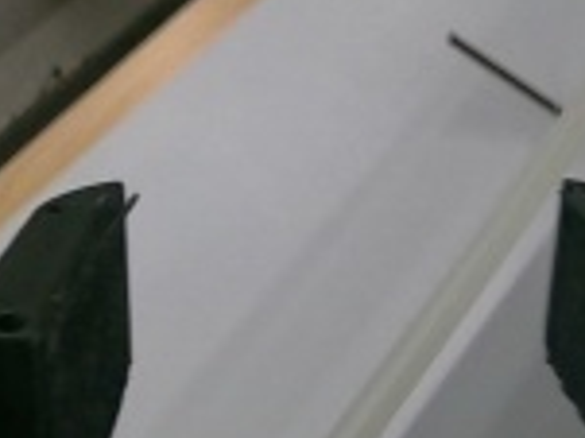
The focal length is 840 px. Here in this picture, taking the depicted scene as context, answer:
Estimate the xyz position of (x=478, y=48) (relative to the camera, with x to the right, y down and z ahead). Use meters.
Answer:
(0.103, -0.095, 0.472)

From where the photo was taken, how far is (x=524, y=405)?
0.331 metres

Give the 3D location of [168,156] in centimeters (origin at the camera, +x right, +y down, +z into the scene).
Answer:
(-7.0, -3.5, 46.9)

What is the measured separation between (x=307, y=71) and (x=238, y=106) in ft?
0.150

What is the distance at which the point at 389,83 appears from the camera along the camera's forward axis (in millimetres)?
469

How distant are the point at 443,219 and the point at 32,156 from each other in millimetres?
265

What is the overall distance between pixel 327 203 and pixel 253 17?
0.176 m

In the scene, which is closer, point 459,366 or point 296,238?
point 459,366

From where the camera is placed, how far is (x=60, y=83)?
5.183 feet

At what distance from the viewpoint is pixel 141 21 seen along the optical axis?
1.655m

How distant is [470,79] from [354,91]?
63 mm

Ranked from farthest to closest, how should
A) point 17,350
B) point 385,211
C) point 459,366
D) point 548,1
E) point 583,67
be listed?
point 548,1, point 583,67, point 385,211, point 459,366, point 17,350

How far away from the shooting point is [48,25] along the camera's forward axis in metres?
1.721

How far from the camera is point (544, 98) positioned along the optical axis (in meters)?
0.433

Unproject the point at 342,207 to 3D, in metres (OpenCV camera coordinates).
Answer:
(0.024, -0.006, 0.417)

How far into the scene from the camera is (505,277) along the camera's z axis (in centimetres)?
37.1

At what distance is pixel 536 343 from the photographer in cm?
34.7

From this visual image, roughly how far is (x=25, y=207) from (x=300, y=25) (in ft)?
0.659

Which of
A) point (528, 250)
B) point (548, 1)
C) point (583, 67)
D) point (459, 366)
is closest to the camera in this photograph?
point (459, 366)

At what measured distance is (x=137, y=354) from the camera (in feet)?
1.267

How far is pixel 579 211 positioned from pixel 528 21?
0.412 m

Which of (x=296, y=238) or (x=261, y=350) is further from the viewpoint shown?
(x=296, y=238)

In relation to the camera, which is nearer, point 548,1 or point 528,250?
point 528,250
